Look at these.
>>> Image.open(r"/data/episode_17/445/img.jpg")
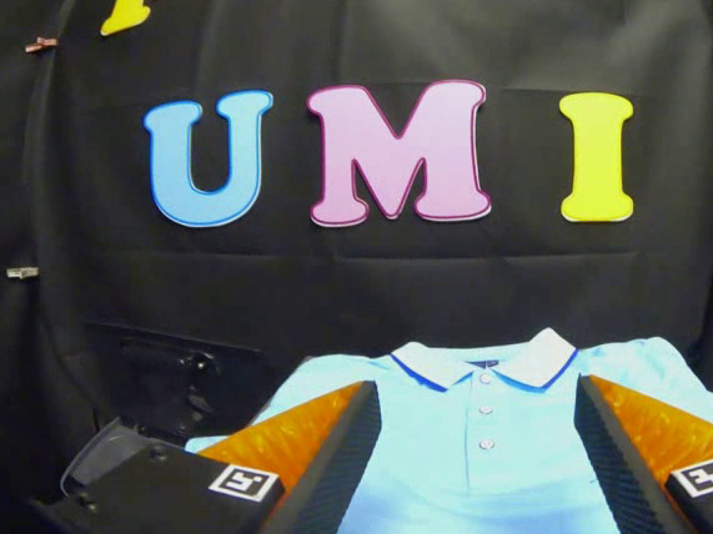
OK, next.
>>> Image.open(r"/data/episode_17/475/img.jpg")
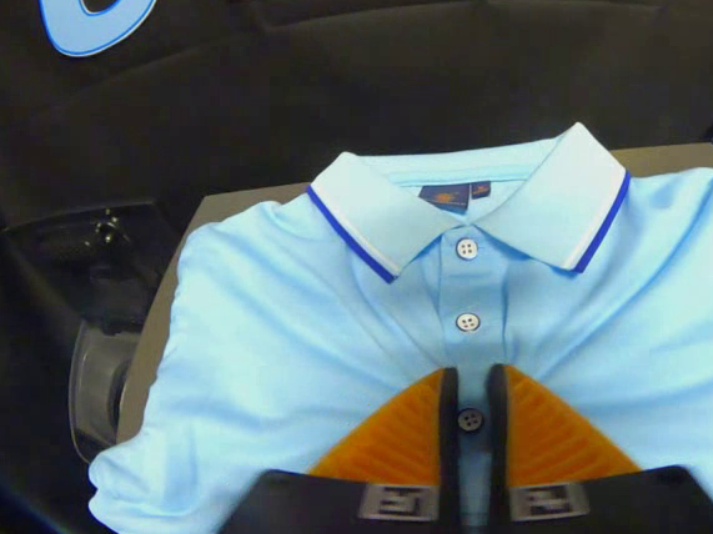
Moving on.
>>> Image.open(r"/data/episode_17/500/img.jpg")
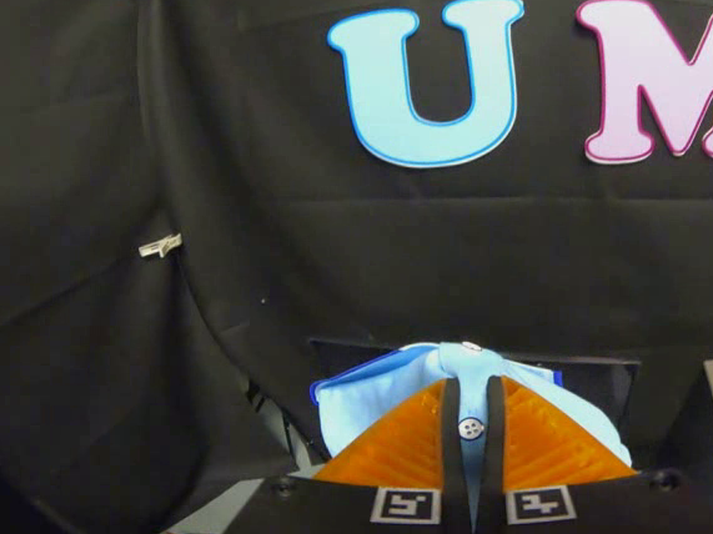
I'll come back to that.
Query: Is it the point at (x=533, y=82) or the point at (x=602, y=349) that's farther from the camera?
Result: The point at (x=602, y=349).
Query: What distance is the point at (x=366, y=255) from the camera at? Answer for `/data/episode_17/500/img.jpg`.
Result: About 80 centimeters.
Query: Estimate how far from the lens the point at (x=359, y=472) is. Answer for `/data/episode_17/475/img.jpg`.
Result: About 9 centimeters.
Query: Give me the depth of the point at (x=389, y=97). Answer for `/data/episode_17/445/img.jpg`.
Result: About 74 centimeters.
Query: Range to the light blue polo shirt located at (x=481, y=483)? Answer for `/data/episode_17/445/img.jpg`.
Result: About 21 centimeters.
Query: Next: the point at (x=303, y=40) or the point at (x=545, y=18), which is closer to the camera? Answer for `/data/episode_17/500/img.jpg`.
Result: The point at (x=545, y=18).
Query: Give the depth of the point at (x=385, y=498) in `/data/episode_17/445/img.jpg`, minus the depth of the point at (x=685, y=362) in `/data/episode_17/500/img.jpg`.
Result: -43 centimeters.
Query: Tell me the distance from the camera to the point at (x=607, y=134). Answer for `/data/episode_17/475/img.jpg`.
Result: About 61 centimeters.
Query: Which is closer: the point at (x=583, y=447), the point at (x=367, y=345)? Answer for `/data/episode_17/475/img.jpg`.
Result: The point at (x=583, y=447).
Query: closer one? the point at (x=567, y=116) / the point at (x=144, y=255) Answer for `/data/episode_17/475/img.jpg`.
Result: The point at (x=144, y=255).
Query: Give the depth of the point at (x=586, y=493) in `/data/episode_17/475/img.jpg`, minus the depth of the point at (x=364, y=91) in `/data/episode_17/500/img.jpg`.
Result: -57 centimeters.
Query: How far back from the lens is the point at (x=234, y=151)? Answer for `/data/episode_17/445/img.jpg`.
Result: About 81 centimeters.
